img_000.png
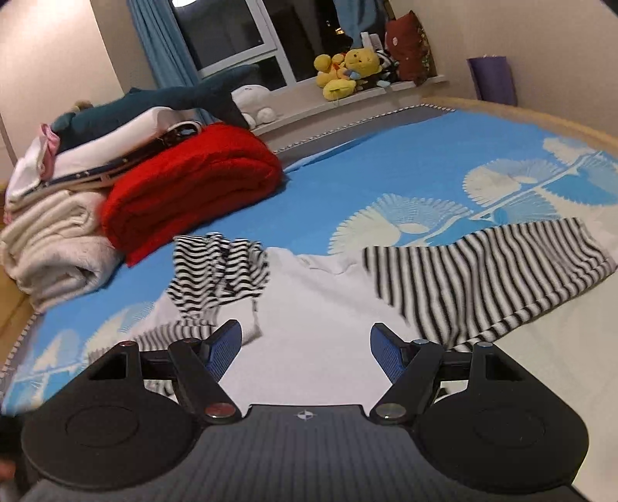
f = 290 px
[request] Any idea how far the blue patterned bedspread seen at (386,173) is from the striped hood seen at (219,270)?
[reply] 45.5 centimeters
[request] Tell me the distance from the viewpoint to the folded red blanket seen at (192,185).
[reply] 73.8 centimeters
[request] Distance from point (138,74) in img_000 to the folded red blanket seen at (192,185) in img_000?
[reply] 113.1 centimeters
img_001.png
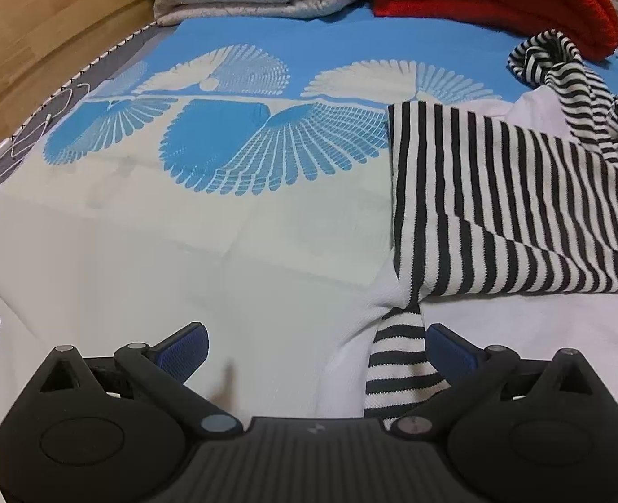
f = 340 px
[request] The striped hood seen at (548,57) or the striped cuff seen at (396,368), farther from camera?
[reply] The striped hood
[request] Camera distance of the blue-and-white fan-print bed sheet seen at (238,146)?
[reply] 32.6 centimeters
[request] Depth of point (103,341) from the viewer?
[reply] 21.4 centimeters
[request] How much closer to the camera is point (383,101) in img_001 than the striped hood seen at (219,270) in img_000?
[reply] 16.7 centimeters
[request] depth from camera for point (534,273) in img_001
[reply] 17.6 centimeters
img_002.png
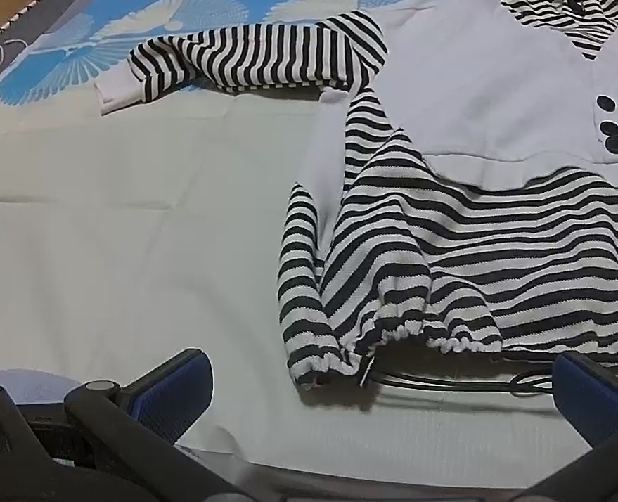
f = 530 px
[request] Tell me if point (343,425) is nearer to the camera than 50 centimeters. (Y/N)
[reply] Y
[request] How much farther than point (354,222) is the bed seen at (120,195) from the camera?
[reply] 13.9 centimeters
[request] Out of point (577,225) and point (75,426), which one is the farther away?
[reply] Point (577,225)
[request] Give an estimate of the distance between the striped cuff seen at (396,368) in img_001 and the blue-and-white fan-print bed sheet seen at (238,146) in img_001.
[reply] 25.7 centimeters
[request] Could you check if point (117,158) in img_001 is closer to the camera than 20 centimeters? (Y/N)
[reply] N
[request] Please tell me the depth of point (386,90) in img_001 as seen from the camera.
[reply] 36.4 centimeters
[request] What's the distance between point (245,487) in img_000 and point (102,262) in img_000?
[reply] 97.2 centimeters
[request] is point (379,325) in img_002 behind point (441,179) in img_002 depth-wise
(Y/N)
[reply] N
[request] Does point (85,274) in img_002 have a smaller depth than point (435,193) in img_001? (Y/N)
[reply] N
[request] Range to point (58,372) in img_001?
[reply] 7.2 centimeters
